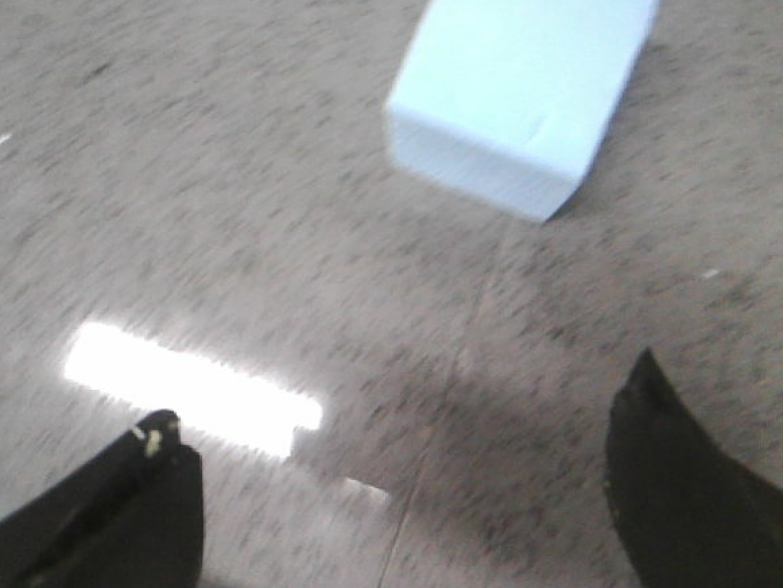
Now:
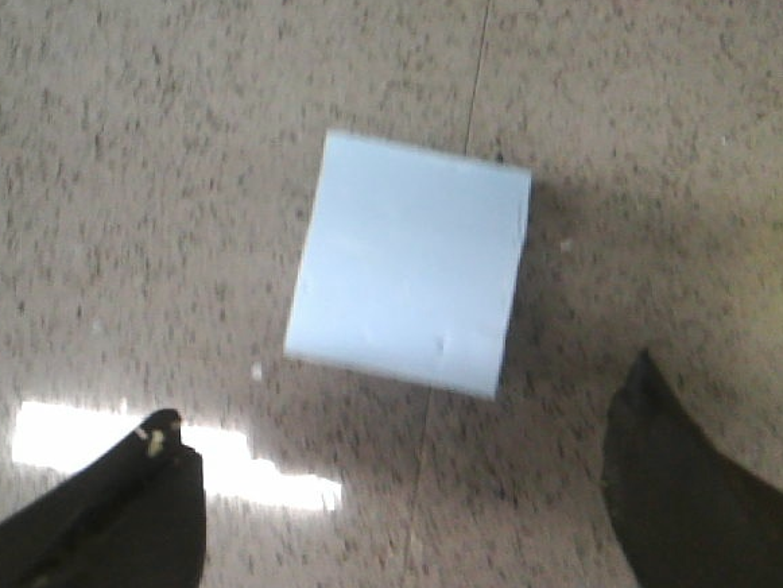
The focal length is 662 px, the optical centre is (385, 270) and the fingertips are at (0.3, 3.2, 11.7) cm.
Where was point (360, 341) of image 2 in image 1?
[457, 111]
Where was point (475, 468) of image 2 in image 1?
[537, 303]
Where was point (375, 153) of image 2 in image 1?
out of view
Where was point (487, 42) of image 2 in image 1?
out of view
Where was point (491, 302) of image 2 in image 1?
[594, 92]
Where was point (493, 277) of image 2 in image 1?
[602, 69]
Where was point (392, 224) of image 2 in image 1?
[512, 7]
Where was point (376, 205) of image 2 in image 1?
out of view
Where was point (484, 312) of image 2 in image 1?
[585, 100]
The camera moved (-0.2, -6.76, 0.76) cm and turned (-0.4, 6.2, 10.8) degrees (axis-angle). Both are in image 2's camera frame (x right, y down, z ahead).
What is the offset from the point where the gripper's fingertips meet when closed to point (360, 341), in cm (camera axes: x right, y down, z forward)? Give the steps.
Same point in image 1: (457, 111)
Lens distortion: small
Corrected for the turn = (457, 111) rotated by (0.4, -6.2, -10.8) degrees = (354, 103)
Disparity in y = 103 - 341 = -238 px
Pixels from centre = 103 - 270 = -167 px
Depth = (focal length · move down - pixels from centre · move ahead) / disparity = (662 · (-6.76) - (-167) · 0.76) / (-238) = (-4475.12 - (-126.92)) / (-238) = -4348.2 / (-238) = 18.3 cm
Right of the camera = (x - centre x) · depth / focal length = (360 - 385) · 18.3 / 662 = -0.7 cm
Down from the camera = (y - centre y) · depth / focal length = (341 - 270) · 18.3 / 662 = 2.0 cm
Offset = (right, down, depth) - fingertips = (-0.7, 2.0, 18.3) - (0.3, 3.2, 11.7) = (-1.0, -1.2, 6.6) cm
Between the fingers? no
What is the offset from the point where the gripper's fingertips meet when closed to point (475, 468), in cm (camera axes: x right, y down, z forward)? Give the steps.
Same point in image 1: (537, 303)
Lens distortion: small
Corrected for the turn = (537, 303) rotated by (0.4, -6.2, -10.8) degrees = (466, 276)
Disparity in y = 276 - 468 = -192 px
Pixels from centre = 276 - 270 = 6 px
Depth = (focal length · move down - pixels from centre · move ahead) / disparity = (662 · (-6.76) - 6 · 0.76) / (-192) = (-4475.12 - 4.56) / (-192) = -4479.68 / (-192) = 23.3 cm
Right of the camera = (x - centre x) · depth / focal length = (475 - 385) · 23.3 / 662 = 3.2 cm
Down from the camera = (y - centre y) · depth / focal length = (468 - 270) · 23.3 / 662 = 7.0 cm
Offset = (right, down, depth) - fingertips = (3.2, 7.0, 23.3) - (0.3, 3.2, 11.7) = (2.9, 3.8, 11.6) cm
Between the fingers? no
